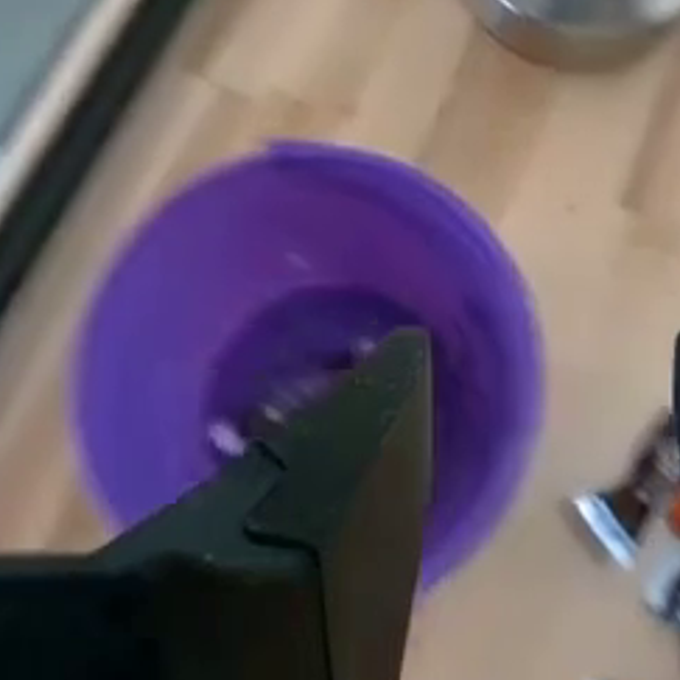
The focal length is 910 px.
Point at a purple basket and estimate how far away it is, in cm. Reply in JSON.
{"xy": [314, 247], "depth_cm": 37.1}
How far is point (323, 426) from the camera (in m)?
0.078
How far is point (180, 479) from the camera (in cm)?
34.7
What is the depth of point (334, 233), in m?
0.360
